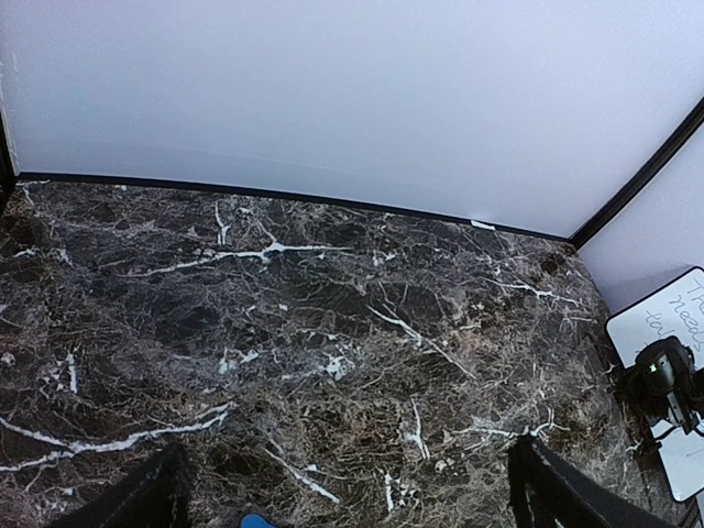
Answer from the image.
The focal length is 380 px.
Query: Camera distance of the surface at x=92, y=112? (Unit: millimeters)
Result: approximately 357 millimeters
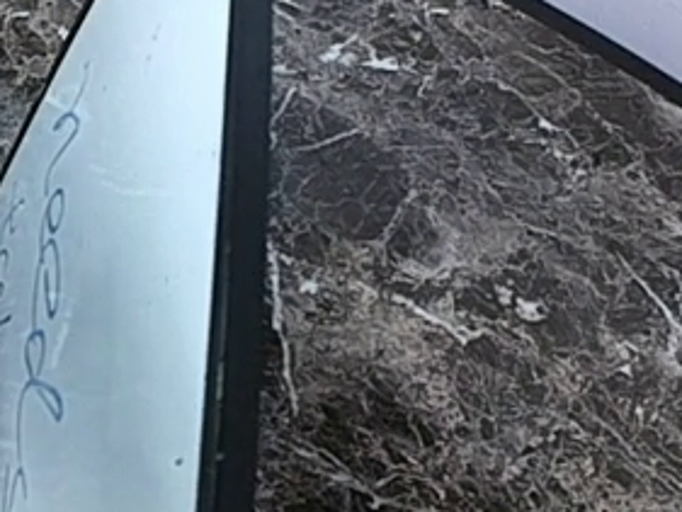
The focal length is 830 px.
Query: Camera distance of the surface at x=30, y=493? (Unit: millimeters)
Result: approximately 155 millimeters
